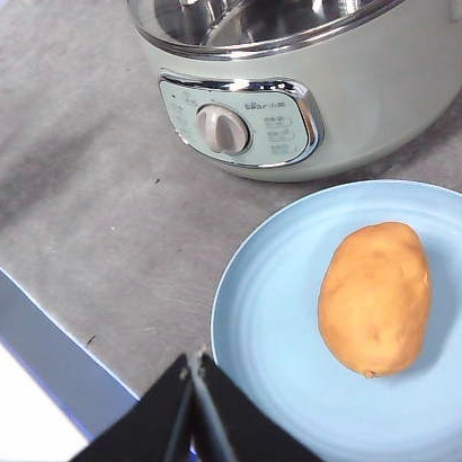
Can u tell how long the potato is
Answer in cm. A rough figure will do.
9 cm
Between the knob and the lid, which is further from where the shot was taken?
the lid
How far does the plate lie from the point of view of this shot (cm)? A rough figure will do.
29 cm
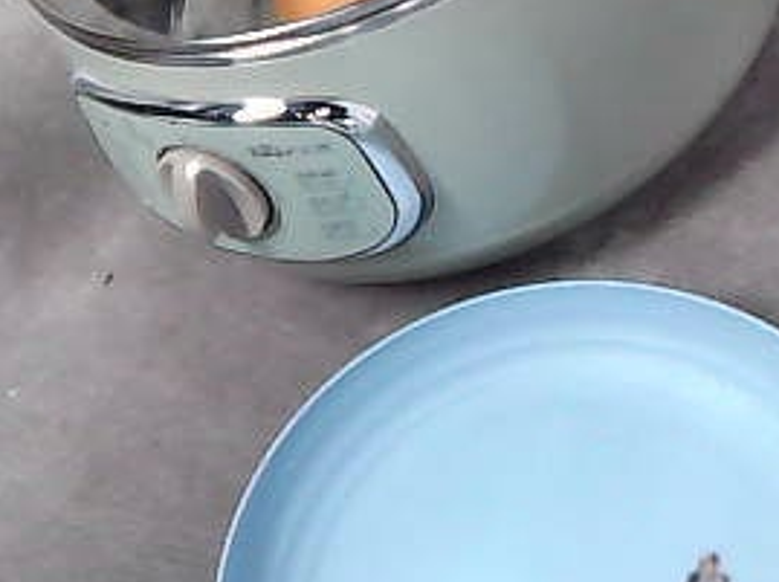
How far does the plate lie from the point of view of this shot (cm)? A rough figure will do.
40 cm
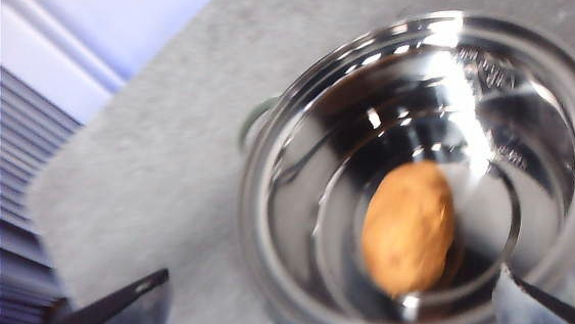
How far does the orange-brown potato lie from the point of view of this shot (cm)? A rough figure will do.
30 cm
